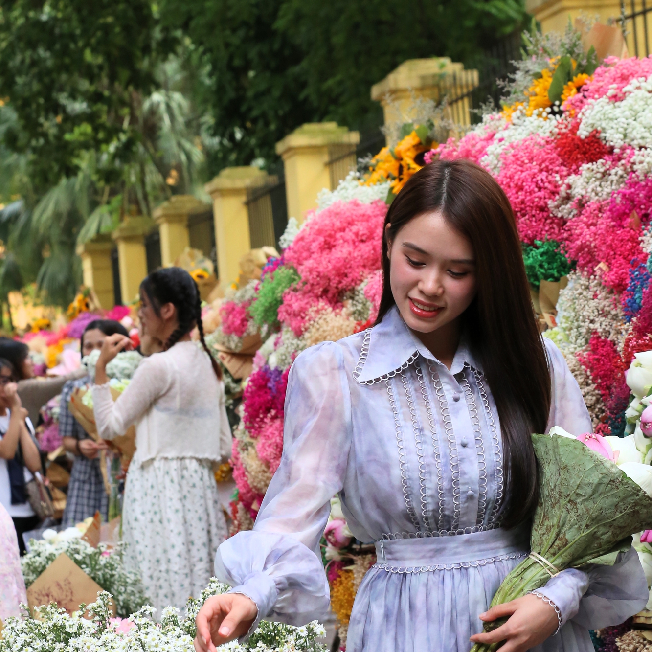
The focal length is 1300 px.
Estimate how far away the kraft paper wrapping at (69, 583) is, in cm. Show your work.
Opposite edges: (75, 563), (32, 609)
Actual size ≈ 18.0 cm
Apparent size = sqrt((75 - 32)^2 + (609 - 563)^2) = 63 px
Distance from the camera = focal length * actual size / apparent size = 1300 * 18.0 / 63 = 371.4 cm
